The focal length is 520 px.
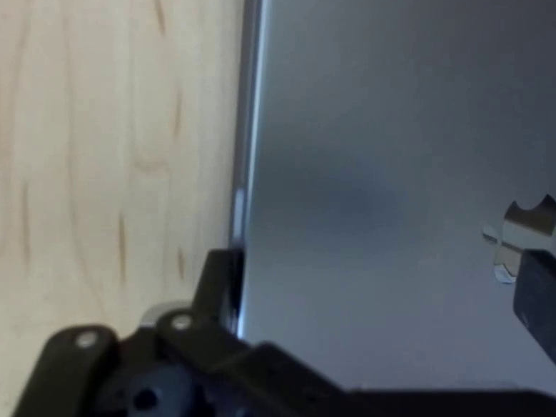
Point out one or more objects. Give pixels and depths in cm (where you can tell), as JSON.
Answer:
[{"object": "lid", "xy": [400, 130], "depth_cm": 17.4}, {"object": "mirror-like Apple logo", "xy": [525, 232]}]

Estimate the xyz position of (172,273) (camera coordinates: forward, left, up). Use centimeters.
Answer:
(15.9, 3.2, -2.0)

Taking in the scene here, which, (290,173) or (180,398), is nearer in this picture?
(180,398)

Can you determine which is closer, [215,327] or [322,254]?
[215,327]

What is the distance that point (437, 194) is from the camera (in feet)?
0.625

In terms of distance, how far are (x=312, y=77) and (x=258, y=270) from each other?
62mm

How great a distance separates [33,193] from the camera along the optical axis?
0.437ft

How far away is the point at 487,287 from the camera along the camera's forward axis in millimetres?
218

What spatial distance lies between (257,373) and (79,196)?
0.076 meters

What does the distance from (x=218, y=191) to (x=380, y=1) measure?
0.246 feet

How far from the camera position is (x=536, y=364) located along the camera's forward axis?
249mm

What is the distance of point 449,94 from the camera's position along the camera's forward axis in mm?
179

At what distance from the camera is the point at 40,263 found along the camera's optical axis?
13.9 centimetres

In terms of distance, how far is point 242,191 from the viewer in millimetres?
159

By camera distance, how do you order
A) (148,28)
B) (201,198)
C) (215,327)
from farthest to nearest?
(201,198) > (148,28) > (215,327)

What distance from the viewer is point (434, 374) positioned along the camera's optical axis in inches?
8.68

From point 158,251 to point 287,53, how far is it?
0.226 ft

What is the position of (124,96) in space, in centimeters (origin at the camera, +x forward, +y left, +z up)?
(13.7, 4.0, 2.9)
